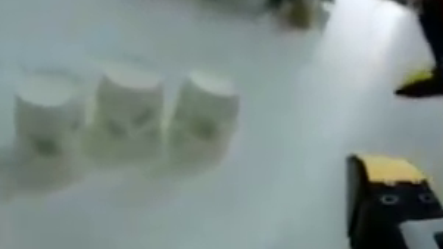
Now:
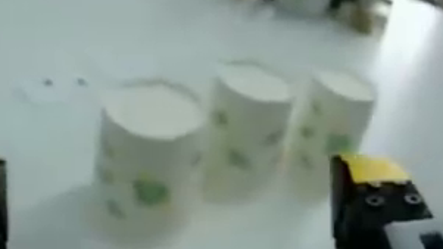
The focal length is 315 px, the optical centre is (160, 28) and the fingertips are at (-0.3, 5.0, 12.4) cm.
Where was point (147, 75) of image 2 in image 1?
[99, 64]
